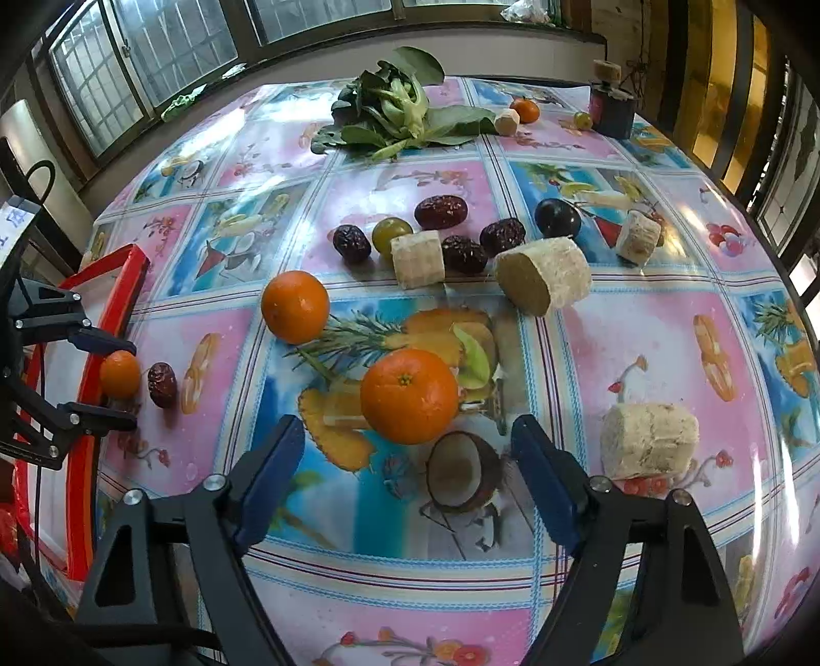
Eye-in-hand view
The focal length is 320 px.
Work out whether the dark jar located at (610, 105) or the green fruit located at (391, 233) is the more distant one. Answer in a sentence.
The more distant is the dark jar.
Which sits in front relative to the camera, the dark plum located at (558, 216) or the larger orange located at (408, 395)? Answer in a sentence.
The nearer one is the larger orange.
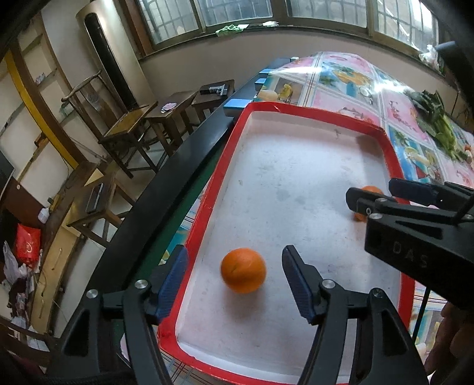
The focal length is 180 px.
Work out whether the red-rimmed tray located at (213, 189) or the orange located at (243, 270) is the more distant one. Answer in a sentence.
The more distant is the red-rimmed tray.
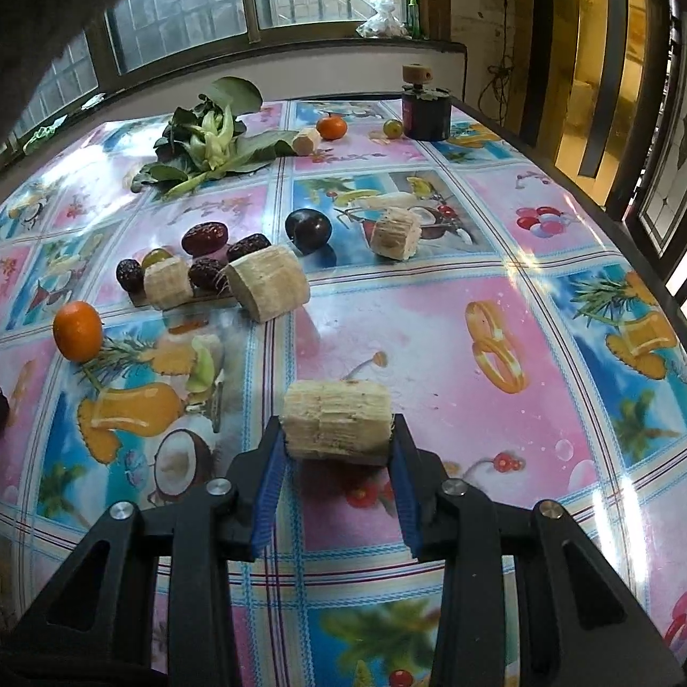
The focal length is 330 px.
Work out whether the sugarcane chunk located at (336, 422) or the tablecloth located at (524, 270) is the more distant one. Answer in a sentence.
The more distant is the tablecloth.
